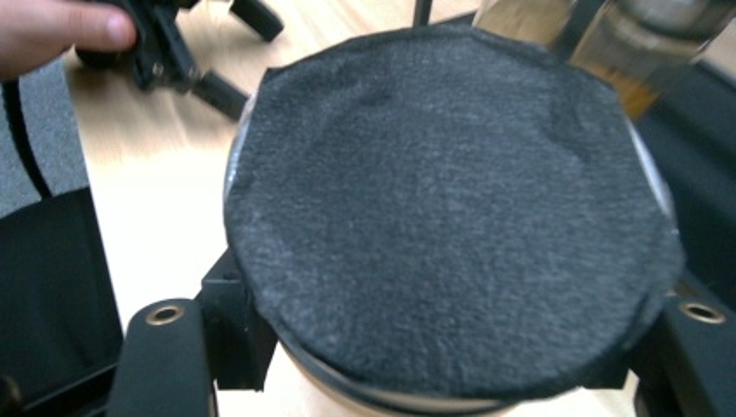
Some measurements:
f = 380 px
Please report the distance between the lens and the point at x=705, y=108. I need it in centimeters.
30.9
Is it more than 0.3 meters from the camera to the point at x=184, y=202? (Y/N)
N
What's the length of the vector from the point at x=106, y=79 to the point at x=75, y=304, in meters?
0.170
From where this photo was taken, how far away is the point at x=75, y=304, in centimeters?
25.6
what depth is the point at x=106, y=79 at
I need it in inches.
11.4
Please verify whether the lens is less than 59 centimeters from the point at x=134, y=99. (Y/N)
Y
